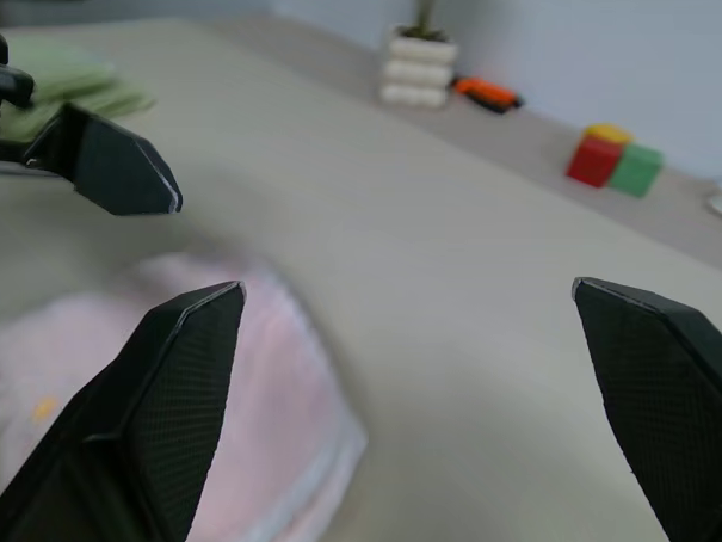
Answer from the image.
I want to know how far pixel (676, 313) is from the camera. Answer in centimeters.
7.3
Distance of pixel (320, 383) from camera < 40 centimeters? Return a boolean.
True
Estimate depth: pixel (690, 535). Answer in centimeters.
6.5
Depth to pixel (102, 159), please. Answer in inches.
6.9
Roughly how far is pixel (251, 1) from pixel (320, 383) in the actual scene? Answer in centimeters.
85.1
